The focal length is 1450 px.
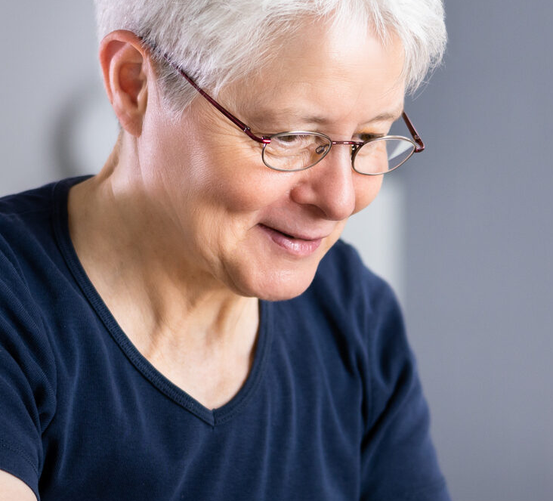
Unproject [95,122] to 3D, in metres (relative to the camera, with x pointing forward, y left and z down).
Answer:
(4.20, 0.52, -0.37)

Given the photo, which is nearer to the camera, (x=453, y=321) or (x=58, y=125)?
(x=453, y=321)

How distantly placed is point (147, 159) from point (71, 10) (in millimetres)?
3149

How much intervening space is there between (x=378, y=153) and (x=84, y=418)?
33cm

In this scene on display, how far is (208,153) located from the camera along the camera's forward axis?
1178mm

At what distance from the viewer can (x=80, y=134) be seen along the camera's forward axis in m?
4.19

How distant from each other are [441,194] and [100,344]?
8.19ft

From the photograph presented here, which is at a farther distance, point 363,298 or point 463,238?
point 463,238

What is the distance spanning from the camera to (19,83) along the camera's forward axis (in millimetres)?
4173

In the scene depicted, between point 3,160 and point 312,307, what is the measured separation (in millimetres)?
2822

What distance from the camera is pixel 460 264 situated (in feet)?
11.7

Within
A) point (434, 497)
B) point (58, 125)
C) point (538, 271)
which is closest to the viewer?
point (434, 497)

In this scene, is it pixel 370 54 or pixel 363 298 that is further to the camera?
pixel 363 298

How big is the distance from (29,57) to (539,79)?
153cm

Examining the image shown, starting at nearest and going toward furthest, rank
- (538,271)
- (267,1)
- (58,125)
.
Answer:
(267,1), (538,271), (58,125)

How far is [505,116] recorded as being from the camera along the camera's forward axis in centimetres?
352

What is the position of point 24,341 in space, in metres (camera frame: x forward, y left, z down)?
(1.13, 0.20, 0.07)

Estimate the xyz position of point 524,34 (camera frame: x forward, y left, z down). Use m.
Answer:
(3.49, -0.59, -0.51)

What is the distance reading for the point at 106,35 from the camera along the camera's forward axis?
1257 mm

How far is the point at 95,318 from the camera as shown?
48.0 inches

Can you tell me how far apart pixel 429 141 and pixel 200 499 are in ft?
8.31

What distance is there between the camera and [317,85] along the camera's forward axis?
113 cm

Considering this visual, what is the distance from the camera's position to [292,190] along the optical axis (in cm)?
119
